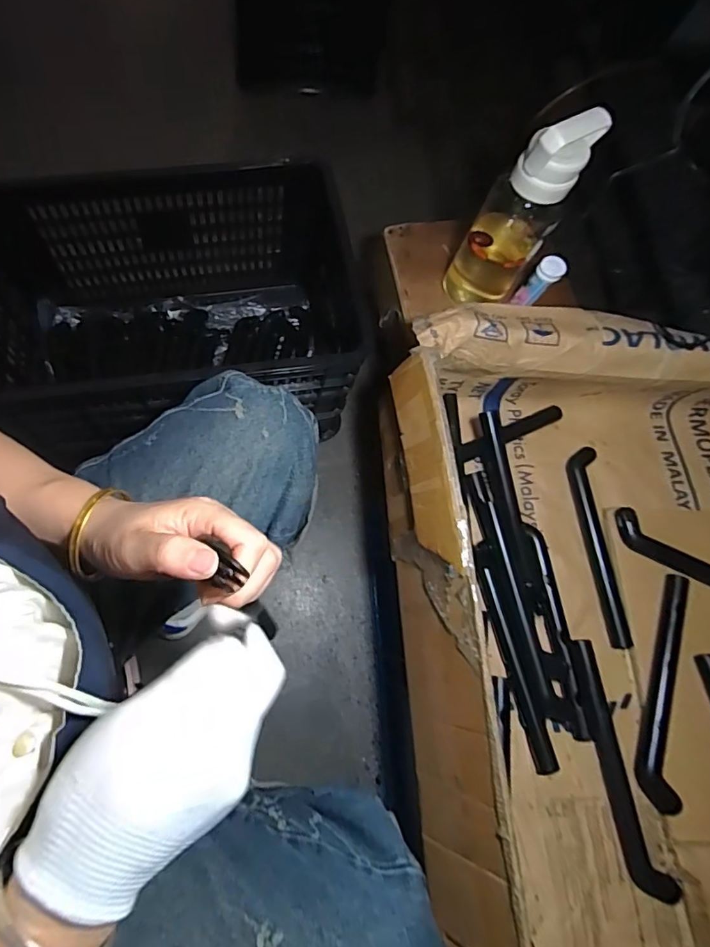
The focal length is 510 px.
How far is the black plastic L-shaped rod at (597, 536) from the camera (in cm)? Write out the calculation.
Endpoints: (579, 449), (617, 649)
Real size ~ 26.0 cm
Apparent size = sqrt((617 - 579)**2 + (649 - 449)**2) = 204 px
Distance = focal length * real size / apparent size = 510 * 26.0 / 204 = 65.0 cm
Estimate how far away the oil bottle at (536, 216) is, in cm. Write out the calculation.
Endpoints: (580, 112), (470, 302)
Real size ~ 27.7 cm
Apparent size = sqrt((580 - 470)**2 + (302 - 112)**2) = 220 px
Distance = focal length * real size / apparent size = 510 * 27.7 / 220 = 64.2 cm
